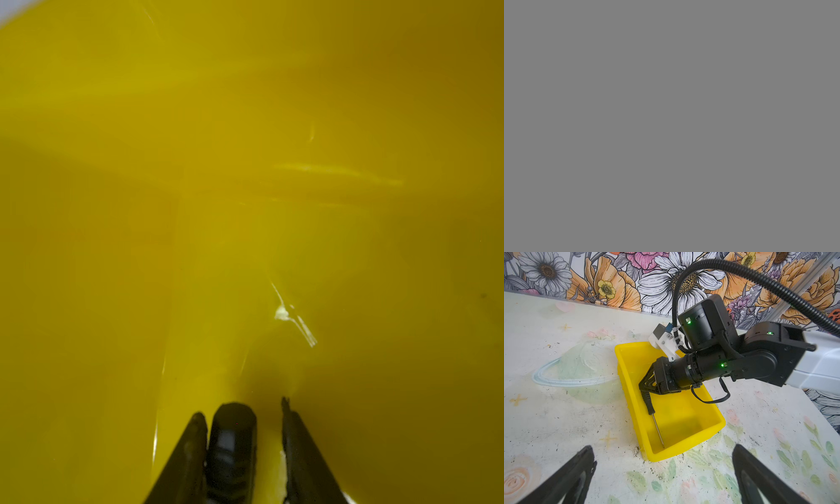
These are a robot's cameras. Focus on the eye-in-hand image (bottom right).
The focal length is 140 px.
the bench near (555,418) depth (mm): 263
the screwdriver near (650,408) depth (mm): 324
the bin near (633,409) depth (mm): 266
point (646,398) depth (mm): 330
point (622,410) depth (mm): 318
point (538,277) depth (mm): 409
